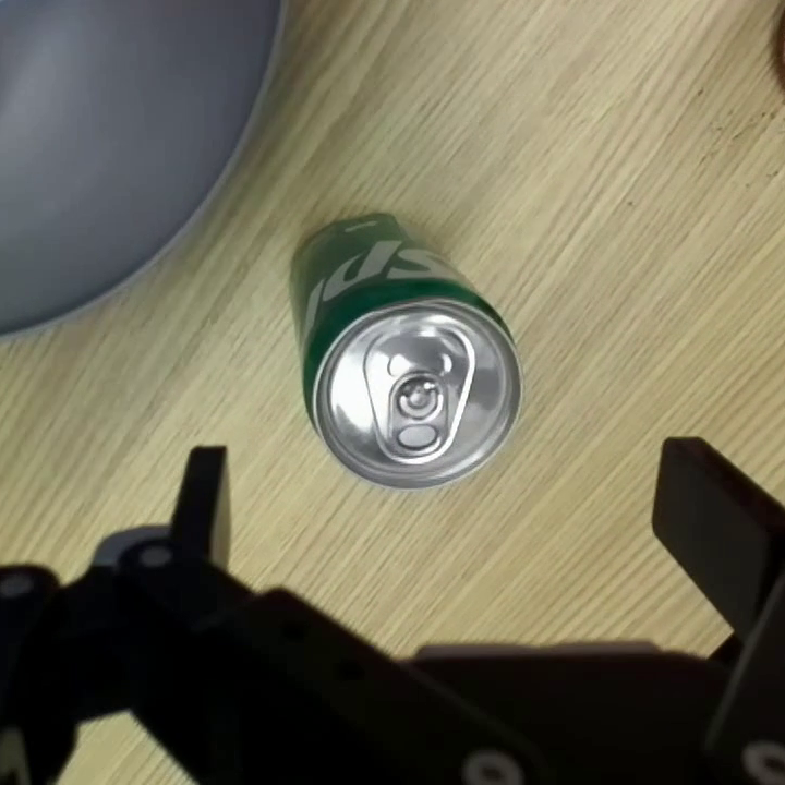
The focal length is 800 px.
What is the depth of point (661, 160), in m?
0.288
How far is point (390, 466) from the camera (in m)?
0.212
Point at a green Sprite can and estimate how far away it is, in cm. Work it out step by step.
Pixel: (410, 361)
Opposite edges: (304, 362), (510, 337)
Span in pixels = √((510 − 304)² + (362 − 337)²) = 208 px
Physical span ≈ 5.2 cm
Depth = focal length × physical span / span in pixels = 800 × 5.2 / 208 = 20.0 cm
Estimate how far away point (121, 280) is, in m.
0.289
